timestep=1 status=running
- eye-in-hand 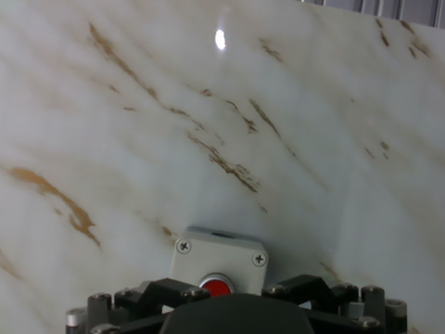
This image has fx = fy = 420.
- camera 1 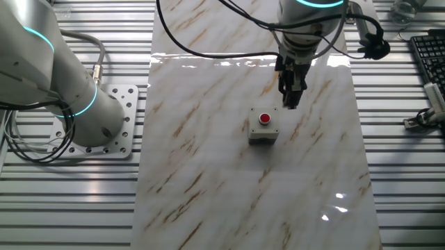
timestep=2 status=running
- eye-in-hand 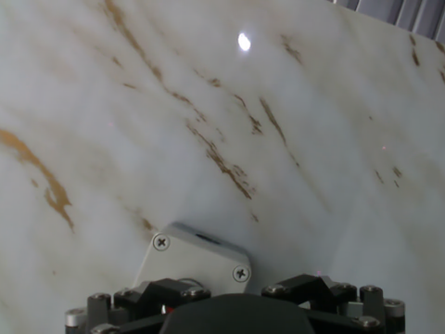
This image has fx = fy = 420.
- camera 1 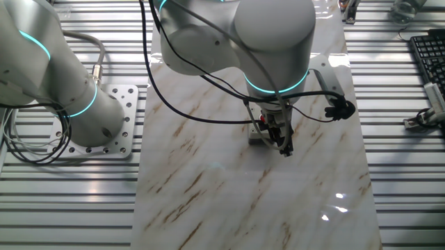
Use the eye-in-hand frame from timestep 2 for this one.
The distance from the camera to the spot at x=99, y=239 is 374 mm.
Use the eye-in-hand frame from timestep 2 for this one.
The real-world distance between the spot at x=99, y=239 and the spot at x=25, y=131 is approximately 114 mm.
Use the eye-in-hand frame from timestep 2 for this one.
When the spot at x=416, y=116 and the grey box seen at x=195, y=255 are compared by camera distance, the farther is the spot at x=416, y=116.
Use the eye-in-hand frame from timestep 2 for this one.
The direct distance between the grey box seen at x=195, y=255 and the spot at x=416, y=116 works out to 243 mm.
